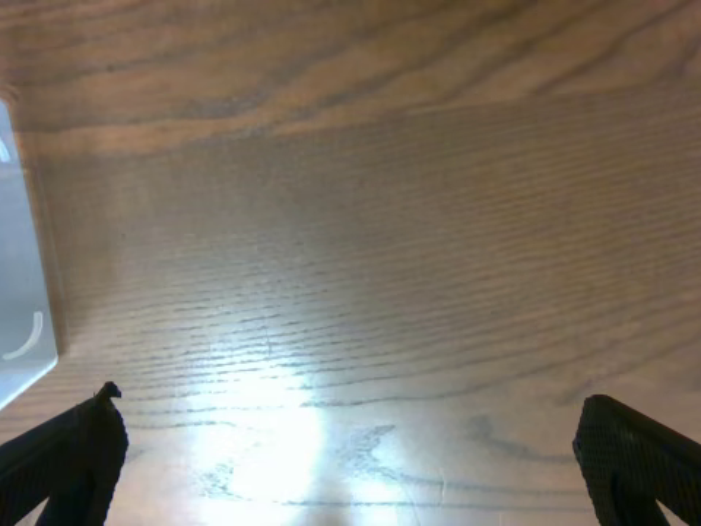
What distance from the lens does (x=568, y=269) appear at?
0.269 meters

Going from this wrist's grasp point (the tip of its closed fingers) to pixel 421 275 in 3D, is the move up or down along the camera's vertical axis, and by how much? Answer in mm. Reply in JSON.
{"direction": "up", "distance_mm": 27}

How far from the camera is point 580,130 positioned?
0.254 metres

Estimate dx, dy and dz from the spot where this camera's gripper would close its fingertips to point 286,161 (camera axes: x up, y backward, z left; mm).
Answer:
(91, -169, 34)

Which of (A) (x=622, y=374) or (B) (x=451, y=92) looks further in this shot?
(A) (x=622, y=374)

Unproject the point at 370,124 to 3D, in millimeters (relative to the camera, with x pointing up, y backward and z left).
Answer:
(75, -258, -11)

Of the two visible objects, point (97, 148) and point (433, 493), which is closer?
point (97, 148)

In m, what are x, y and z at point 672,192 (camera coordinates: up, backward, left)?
(0.039, -0.258, -0.176)

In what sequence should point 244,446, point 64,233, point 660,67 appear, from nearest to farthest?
point 660,67 < point 64,233 < point 244,446

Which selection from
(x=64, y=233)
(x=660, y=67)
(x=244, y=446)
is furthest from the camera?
(x=244, y=446)

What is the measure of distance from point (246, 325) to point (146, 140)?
0.392ft

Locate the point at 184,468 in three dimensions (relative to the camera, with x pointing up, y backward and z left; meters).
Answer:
(-0.133, -0.305, 0.107)

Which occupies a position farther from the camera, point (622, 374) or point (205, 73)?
point (622, 374)

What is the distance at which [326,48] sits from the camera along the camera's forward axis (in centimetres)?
25.1

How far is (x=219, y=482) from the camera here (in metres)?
0.306

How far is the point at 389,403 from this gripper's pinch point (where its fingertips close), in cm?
20.3

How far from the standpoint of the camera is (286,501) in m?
0.307

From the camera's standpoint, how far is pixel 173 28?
252mm

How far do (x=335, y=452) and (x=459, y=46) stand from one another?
24.7cm

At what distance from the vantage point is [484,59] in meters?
0.249

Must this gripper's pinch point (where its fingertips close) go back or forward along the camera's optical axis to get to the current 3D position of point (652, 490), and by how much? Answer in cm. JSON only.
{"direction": "back", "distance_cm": 2.0}

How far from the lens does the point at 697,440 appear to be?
285 mm

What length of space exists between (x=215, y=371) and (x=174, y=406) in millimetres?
37

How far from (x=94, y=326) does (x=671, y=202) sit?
342 millimetres

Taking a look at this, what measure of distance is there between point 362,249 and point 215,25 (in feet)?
0.474

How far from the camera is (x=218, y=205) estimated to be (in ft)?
0.886

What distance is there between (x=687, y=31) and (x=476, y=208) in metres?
0.137
